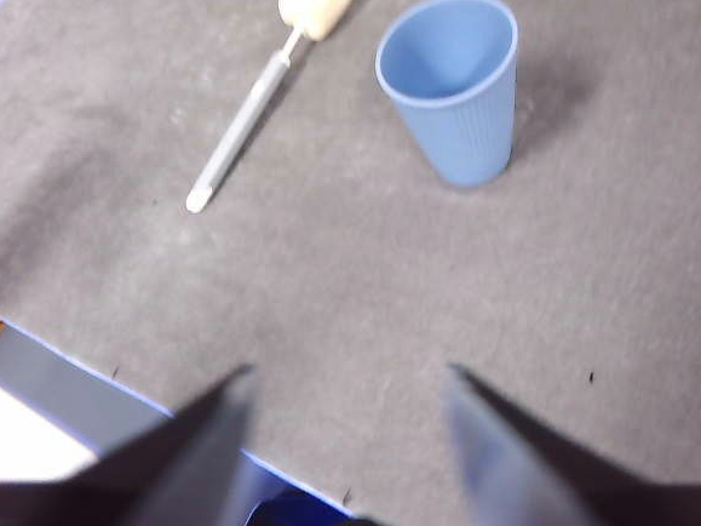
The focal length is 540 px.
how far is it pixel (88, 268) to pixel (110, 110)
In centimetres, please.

It comes to 18.7 centimetres.

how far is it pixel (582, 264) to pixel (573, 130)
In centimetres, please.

It comes to 10.3 centimetres.

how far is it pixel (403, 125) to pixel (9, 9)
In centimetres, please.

It comes to 65.7 centimetres.

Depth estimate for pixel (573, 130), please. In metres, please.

Roughly 0.383 metres from the viewpoint.

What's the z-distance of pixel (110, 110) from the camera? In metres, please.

Roughly 0.579 metres.

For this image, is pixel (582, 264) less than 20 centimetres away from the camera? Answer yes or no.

no

